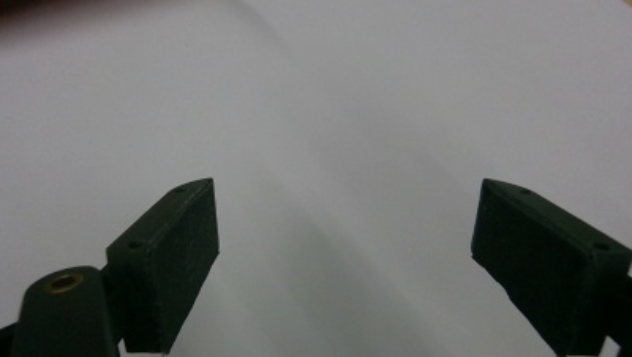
How far into the scene is the spot at (613, 165), counting from the camera?
=> 8.0 inches.
I want to know how far the spot at (165, 106) is from the camera.
=> 6.4 inches.
I'd like the distance from the camera to the spot at (421, 73).
=> 8.1 inches.
the depth at the spot at (182, 226)?
=> 3.0 inches.
Compared with the spot at (402, 214), is the spot at (553, 52) farther from the camera?
=> Yes.
Depth to the spot at (141, 174), please.
=> 5.7 inches.
